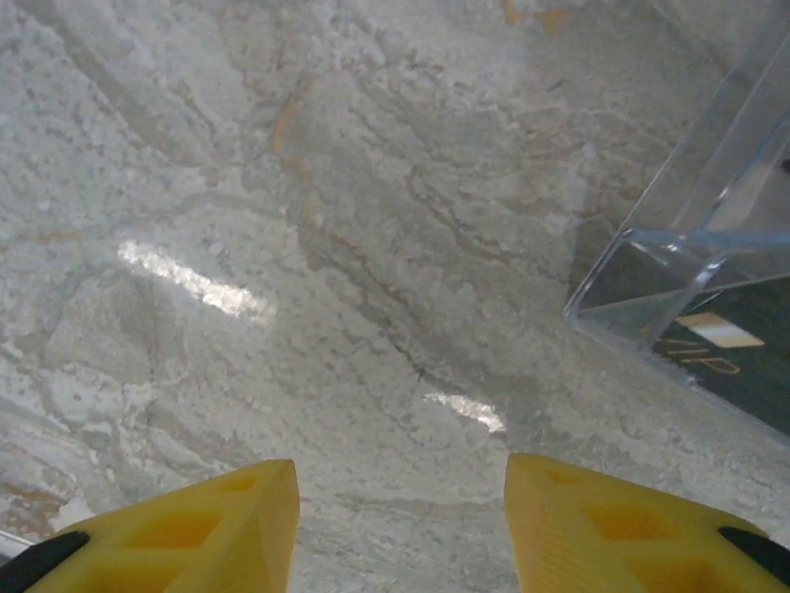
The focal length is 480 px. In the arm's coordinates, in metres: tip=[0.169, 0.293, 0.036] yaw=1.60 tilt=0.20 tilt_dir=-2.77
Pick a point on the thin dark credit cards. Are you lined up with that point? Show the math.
Thin dark credit cards: pixel (751, 371)
Spot straight below the gripper: (407, 422)
Offset right in the image ≈ 0.077 m
Offset up in the image ≈ 0.014 m
Image right, in the arm's axes = (cos(yaw), sin(yaw)) = (cos(1.60), sin(1.60)) = (-0.029, 1.000)
Image up, in the arm's axes = (-sin(yaw), cos(yaw)) = (-1.000, -0.029)
Move = offset right × image right + offset up × image up = 0.077 × (-0.029, 1.000) + 0.014 × (-1.000, -0.029) = (-0.016, 0.077) m
Target = tip + move = (0.169, 0.293) + (-0.016, 0.077) = (0.153, 0.370) m
Distance to move = √((-0.016)² + 0.077²) = 0.079 m
Lined up (within 0.02 m)? 0.079 ≥ 0.02, so no
